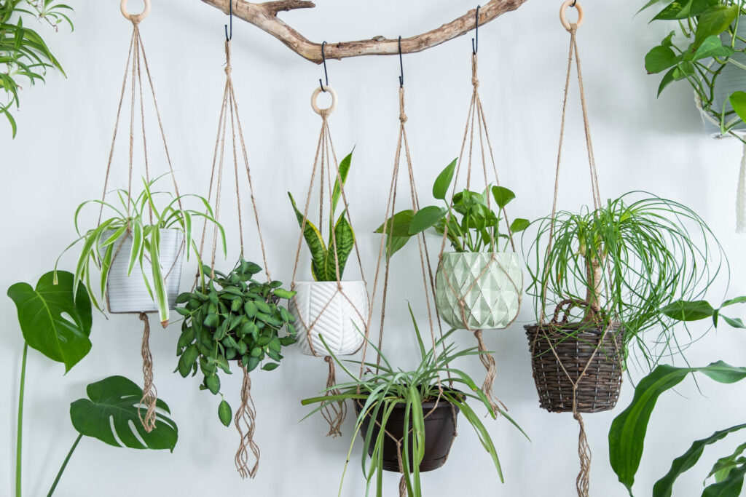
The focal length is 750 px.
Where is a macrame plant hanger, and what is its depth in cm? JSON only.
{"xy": [486, 176], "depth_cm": 130.0}
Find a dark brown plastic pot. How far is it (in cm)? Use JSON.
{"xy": [432, 432], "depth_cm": 116.1}
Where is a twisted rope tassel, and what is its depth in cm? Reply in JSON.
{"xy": [148, 379], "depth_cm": 121.1}
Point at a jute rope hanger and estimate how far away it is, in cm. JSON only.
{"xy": [216, 190], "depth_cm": 136.8}
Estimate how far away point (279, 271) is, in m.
1.351
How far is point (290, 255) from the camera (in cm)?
135.4
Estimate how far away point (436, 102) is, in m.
1.353
